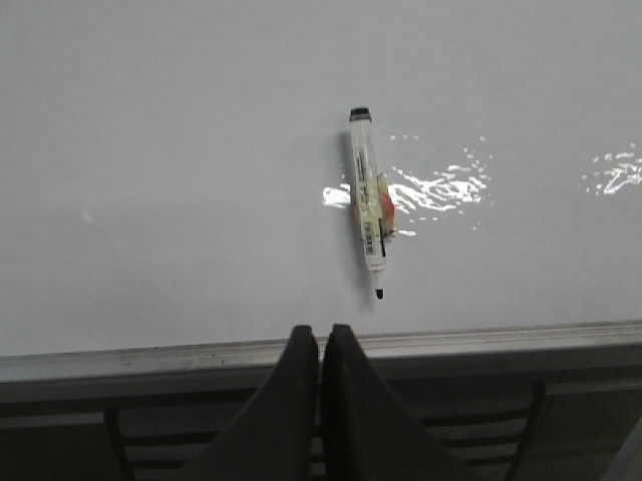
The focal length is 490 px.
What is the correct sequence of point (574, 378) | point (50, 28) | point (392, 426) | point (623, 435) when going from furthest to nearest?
1. point (623, 435)
2. point (574, 378)
3. point (50, 28)
4. point (392, 426)

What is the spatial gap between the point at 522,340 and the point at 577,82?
0.20 meters

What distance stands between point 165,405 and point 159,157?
8.71 inches

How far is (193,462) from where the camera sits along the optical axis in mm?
63

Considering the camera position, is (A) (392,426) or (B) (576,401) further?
(B) (576,401)

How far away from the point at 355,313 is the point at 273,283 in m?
0.07

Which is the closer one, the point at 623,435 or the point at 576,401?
the point at 576,401

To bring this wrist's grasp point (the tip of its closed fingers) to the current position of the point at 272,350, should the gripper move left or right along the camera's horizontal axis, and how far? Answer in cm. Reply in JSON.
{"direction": "left", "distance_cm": 3.6}

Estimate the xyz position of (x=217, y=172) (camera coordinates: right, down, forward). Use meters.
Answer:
(-0.076, -0.035, 0.358)

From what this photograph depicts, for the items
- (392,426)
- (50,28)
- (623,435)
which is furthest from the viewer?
(623,435)

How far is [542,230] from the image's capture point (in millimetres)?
373

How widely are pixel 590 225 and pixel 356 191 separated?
178mm

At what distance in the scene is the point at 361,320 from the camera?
0.36 meters

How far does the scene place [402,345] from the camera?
367 mm

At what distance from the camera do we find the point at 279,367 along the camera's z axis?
0.09 meters

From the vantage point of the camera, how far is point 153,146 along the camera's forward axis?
0.36 m

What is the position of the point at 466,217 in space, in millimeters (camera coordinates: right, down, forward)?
(108, -2, 369)

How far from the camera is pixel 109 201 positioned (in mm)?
354

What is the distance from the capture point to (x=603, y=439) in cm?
54.0

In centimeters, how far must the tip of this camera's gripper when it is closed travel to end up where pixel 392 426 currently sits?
4.4

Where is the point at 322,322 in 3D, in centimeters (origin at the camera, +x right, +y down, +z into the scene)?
(0.1, 7.5, 36.3)

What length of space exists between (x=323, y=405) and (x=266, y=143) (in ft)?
0.91

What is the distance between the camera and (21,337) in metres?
0.35

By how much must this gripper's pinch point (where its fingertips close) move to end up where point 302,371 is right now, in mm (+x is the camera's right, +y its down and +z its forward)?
(-3, -6, -27)

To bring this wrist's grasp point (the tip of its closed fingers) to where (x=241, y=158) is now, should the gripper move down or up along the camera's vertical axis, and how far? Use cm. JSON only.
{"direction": "up", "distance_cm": 7.8}

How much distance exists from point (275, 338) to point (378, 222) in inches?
4.47

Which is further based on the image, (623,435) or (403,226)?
(623,435)
